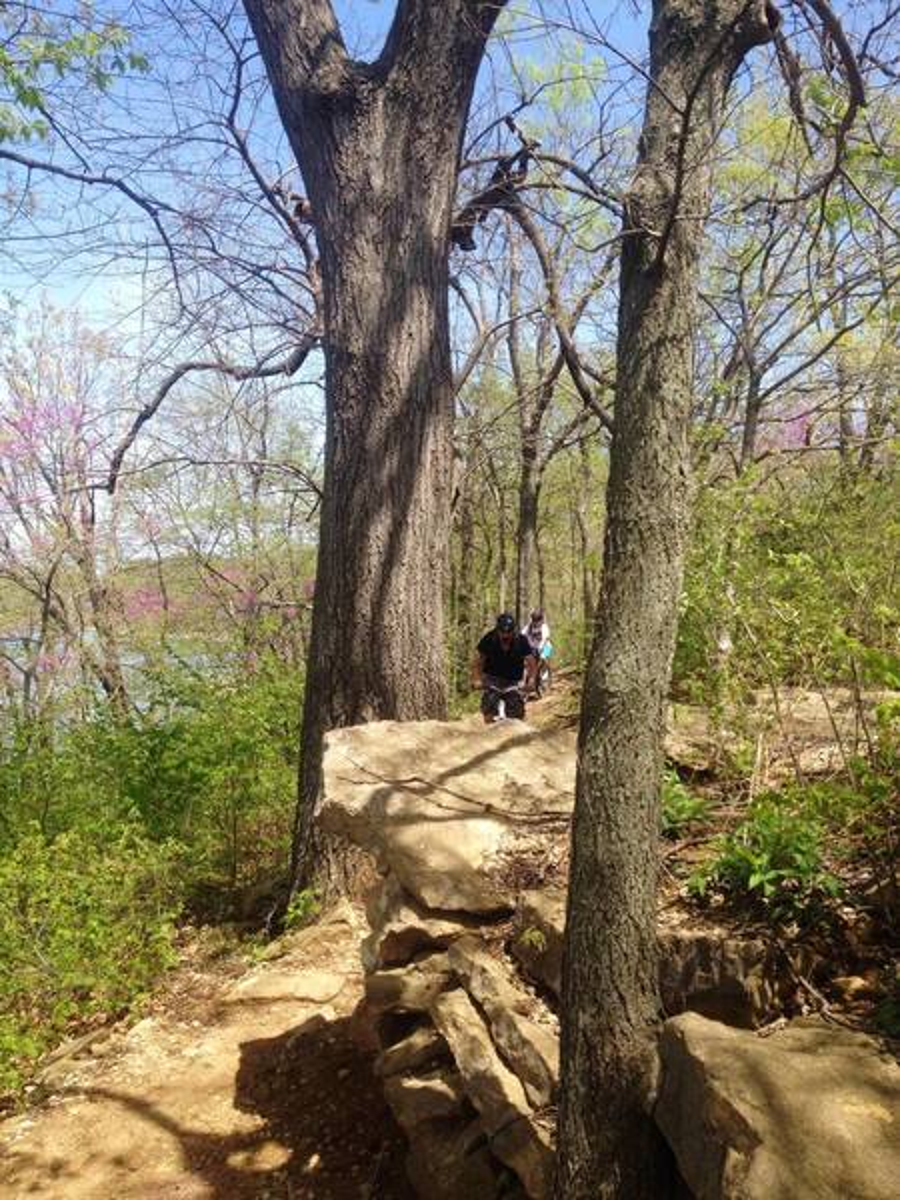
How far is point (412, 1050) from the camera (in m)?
3.174
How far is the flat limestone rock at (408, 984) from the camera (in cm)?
328.1
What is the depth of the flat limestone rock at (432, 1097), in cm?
299.8
